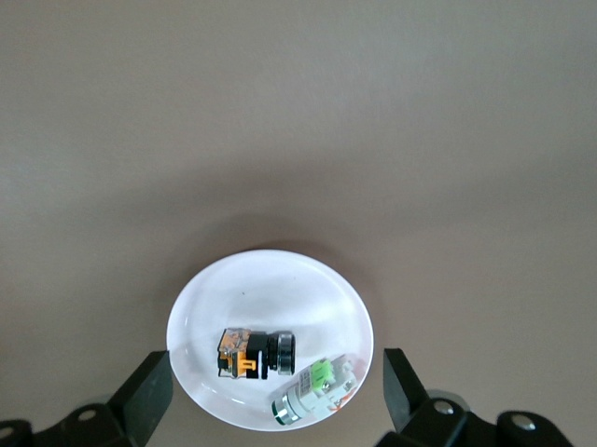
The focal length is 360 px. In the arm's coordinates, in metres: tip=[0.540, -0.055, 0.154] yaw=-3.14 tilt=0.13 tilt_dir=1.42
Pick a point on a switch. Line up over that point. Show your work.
Switch: pixel (250, 354)
Where the gripper would land: (289, 254)
Error right in the image: about -0.033 m
Error up in the image: about -0.082 m
Image right, in the arm's axes = (cos(yaw), sin(yaw)) = (cos(-3.14), sin(-3.14)) = (-1.000, -0.002)
Image up, in the arm's axes = (-sin(yaw), cos(yaw)) = (0.002, -1.000)
Move = error right * image right + error up * image up = -0.033 * (-1.000, -0.002) + (-0.082) * (0.002, -1.000) = (0.033, 0.082) m
Target = tip + move = (0.540, -0.055) + (0.033, 0.082) = (0.573, 0.027) m
Distance to move = sqrt(0.033^2 + 0.082^2) = 0.088 m
Lined up already (within 0.02 m)? 0.088 >= 0.02, so no
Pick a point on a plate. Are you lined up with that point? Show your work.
Plate: pixel (270, 288)
Where the gripper would land: (289, 254)
Error right in the image: about -0.017 m
Error up in the image: about -0.036 m
Image right, in the arm's axes = (cos(yaw), sin(yaw)) = (cos(-3.14), sin(-3.14)) = (-1.000, -0.002)
Image up, in the arm's axes = (-sin(yaw), cos(yaw)) = (0.002, -1.000)
Move = error right * image right + error up * image up = -0.017 * (-1.000, -0.002) + (-0.036) * (0.002, -1.000) = (0.017, 0.036) m
Target = tip + move = (0.540, -0.055) + (0.017, 0.036) = (0.557, -0.019) m
Distance to move = sqrt(0.017^2 + 0.036^2) = 0.040 m
Lined up (within 0.02 m)? 0.040 >= 0.02, so no
